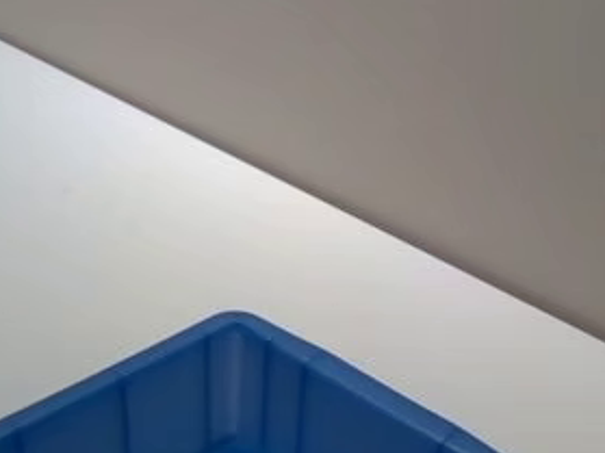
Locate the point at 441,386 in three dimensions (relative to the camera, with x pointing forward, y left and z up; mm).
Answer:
(462, -76, -88)

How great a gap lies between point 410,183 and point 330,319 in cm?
13.1

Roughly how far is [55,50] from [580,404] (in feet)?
1.852

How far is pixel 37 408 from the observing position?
1.063 ft

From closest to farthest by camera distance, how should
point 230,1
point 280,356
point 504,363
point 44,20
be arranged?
1. point 280,356
2. point 504,363
3. point 230,1
4. point 44,20

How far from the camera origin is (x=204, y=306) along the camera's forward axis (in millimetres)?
516

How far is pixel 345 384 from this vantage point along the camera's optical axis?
1.150 ft

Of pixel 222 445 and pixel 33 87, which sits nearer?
pixel 222 445

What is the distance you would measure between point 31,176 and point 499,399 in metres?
0.361

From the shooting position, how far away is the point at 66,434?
331 mm

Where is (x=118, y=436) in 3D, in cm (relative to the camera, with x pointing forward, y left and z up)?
(35.3, 7.4, -8.5)

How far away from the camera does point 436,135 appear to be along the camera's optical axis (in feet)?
1.856

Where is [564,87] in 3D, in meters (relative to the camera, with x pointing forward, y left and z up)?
(0.496, -0.154, 0.082)

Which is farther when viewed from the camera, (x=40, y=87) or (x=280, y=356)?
(x=40, y=87)

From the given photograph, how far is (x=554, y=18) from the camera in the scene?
0.490 m

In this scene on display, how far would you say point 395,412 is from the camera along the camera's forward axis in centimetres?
33.7

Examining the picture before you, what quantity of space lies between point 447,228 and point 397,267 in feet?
0.154

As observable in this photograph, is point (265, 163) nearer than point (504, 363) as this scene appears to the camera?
No

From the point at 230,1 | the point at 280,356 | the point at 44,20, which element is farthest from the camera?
the point at 44,20

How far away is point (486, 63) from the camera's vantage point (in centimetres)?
52.6

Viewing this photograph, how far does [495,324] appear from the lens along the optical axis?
0.514 m

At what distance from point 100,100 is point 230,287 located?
0.278 meters

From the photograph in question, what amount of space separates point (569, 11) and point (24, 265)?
0.351 m
